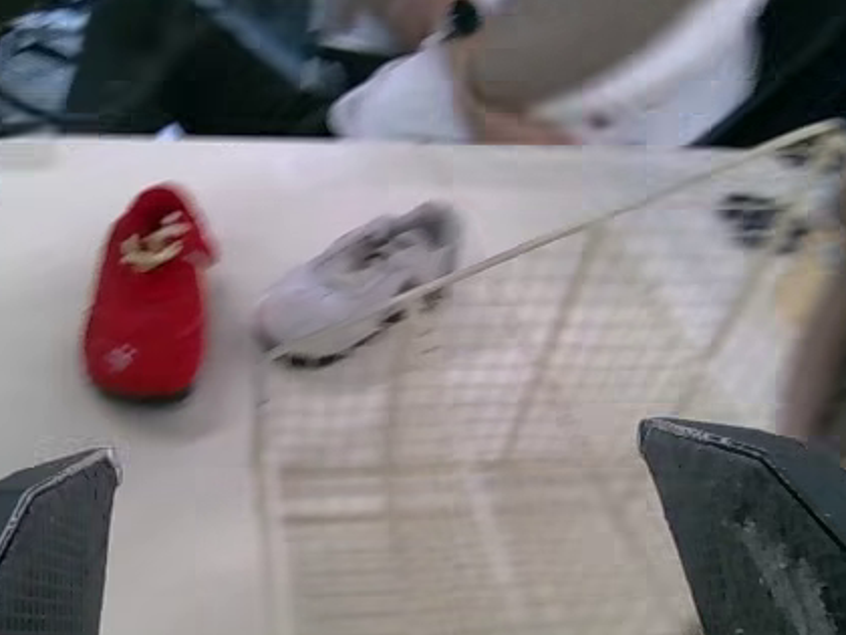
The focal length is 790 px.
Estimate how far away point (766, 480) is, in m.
0.075
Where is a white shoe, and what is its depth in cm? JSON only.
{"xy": [327, 309], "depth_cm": 48.5}
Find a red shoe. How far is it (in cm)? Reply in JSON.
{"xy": [144, 339], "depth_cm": 45.0}
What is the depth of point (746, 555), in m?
0.078
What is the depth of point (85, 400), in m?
0.459
